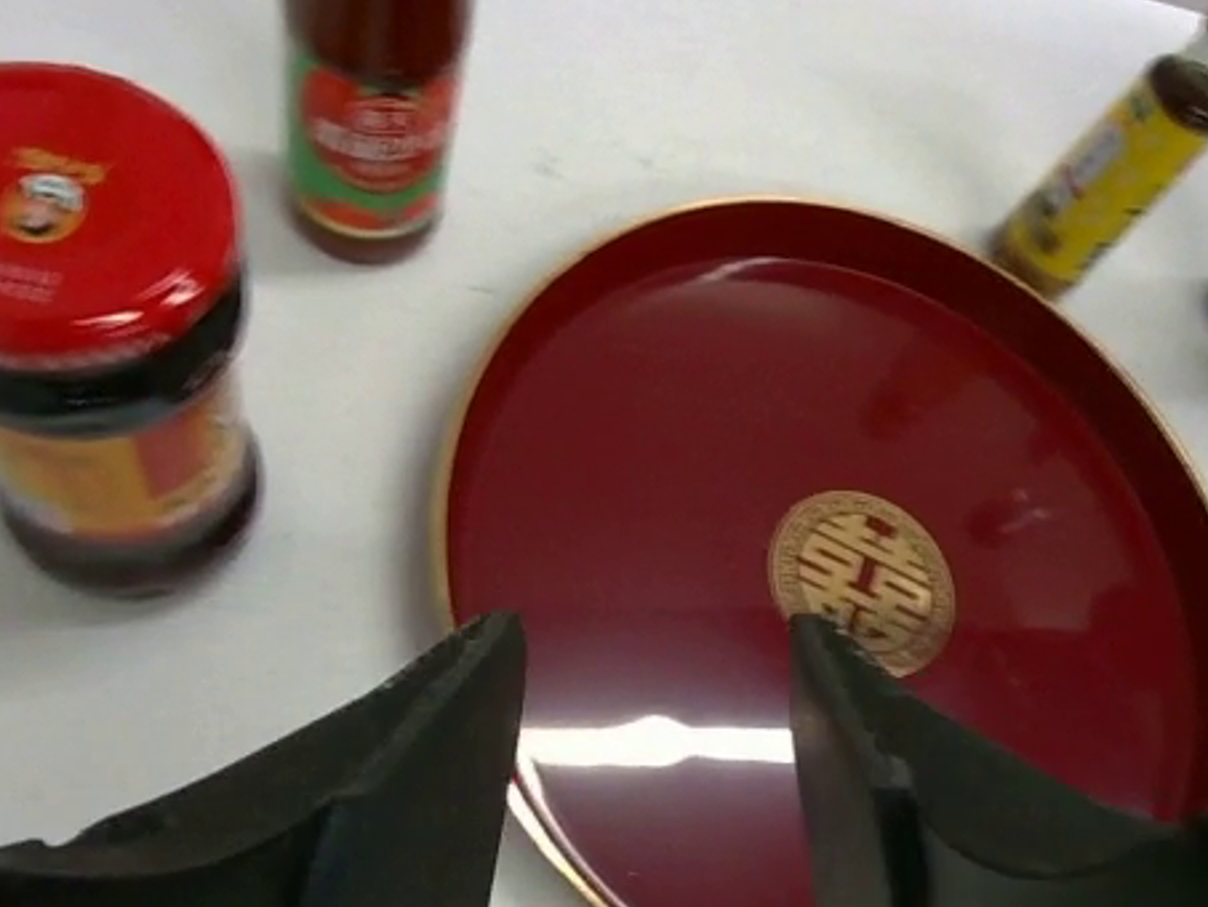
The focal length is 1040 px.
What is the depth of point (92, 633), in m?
0.28
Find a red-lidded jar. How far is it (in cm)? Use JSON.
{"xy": [44, 214], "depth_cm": 18.6}
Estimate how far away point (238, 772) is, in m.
0.09
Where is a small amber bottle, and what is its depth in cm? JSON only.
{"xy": [1121, 166], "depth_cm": 40.3}
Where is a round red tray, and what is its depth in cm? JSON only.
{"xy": [766, 412], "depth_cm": 38.4}
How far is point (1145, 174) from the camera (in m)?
0.40
